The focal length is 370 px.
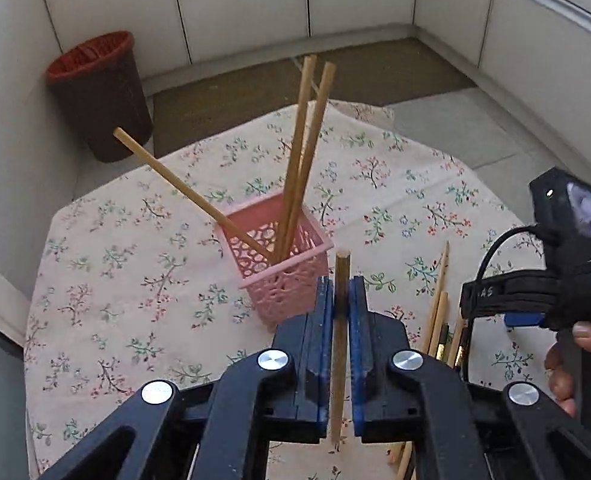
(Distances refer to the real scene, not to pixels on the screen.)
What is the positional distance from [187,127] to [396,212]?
777 mm

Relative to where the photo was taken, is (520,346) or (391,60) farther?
(391,60)

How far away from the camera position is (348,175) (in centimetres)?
46.0

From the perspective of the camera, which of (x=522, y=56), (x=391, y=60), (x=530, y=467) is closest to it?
(x=530, y=467)

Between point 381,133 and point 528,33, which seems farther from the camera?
point 528,33

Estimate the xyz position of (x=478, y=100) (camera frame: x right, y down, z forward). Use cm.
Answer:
(55.2, -42.0, 96.7)

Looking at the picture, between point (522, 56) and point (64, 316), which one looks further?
point (522, 56)

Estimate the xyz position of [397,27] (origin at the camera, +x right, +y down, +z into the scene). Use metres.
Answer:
(0.362, -0.779, 1.166)

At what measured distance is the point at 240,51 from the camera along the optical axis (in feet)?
3.579

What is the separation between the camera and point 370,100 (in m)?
0.992

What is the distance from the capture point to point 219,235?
299 mm

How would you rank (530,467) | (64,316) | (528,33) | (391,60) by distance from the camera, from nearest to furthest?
(530,467)
(64,316)
(528,33)
(391,60)

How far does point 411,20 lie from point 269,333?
4.172 feet

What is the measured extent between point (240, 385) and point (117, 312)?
357mm

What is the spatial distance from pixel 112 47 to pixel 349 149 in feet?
2.686

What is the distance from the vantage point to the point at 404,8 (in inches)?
43.17

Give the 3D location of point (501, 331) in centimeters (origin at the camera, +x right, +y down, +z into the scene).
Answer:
(19.6, 9.5, 31.4)

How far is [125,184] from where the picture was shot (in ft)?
1.582

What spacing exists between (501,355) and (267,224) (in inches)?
9.86

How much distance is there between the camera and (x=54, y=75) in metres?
0.704

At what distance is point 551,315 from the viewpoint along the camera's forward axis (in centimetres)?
17.7

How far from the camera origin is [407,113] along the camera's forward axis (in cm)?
94.6

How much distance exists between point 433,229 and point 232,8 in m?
0.956
